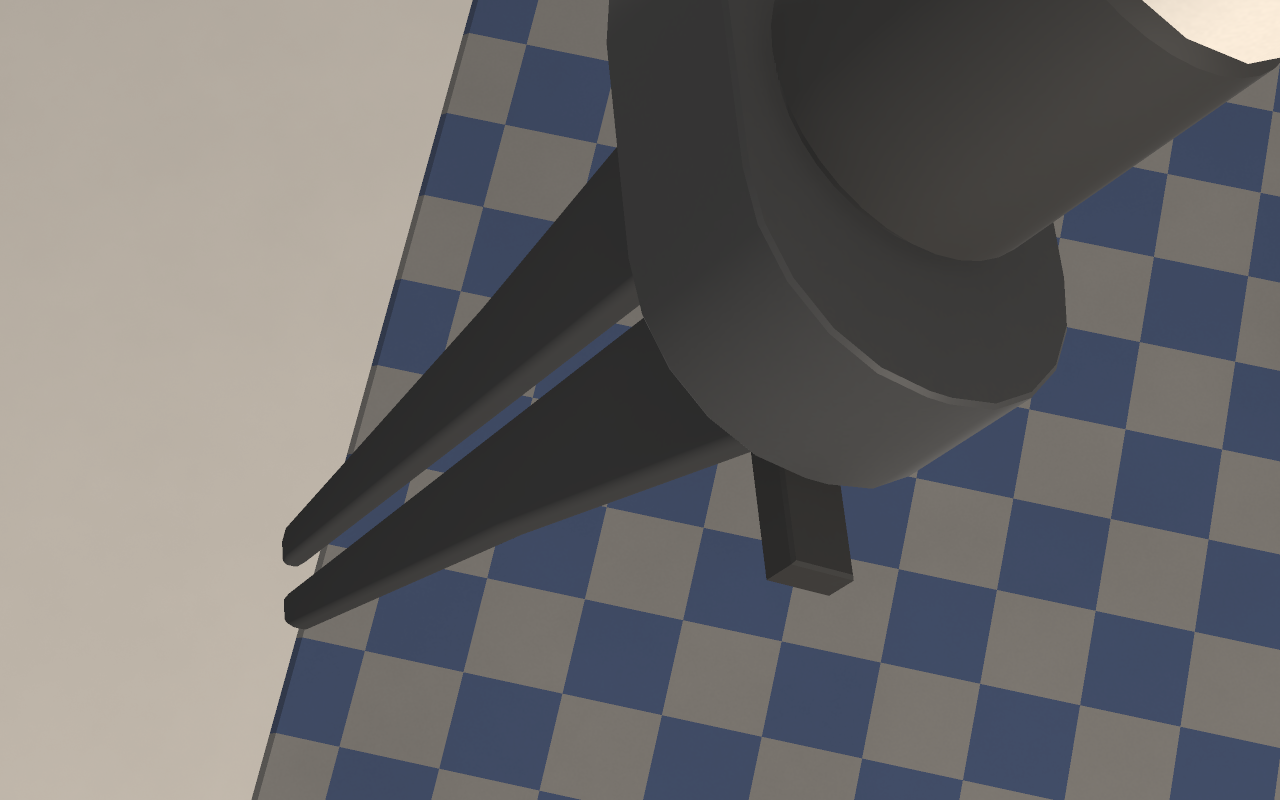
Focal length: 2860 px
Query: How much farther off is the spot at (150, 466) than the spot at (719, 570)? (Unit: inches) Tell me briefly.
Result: Approximately 30.3 in.
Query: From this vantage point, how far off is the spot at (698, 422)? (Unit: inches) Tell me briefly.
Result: Roughly 15.3 in.
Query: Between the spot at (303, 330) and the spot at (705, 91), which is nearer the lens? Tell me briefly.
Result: Going with the spot at (705, 91).
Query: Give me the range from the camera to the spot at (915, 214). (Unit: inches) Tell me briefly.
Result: 14.0 in from the camera.
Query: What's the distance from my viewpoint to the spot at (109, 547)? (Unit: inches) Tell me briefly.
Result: Estimated at 60.7 in.
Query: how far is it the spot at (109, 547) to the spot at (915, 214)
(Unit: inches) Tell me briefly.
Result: Just about 48.6 in.
